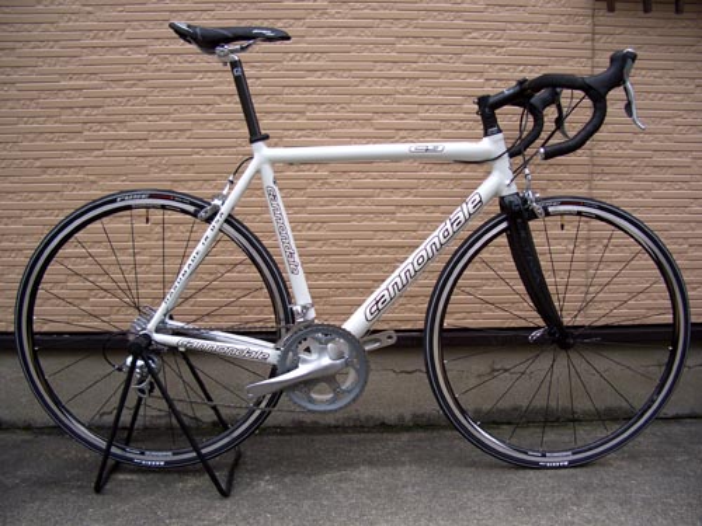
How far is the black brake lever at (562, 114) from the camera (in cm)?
185.5
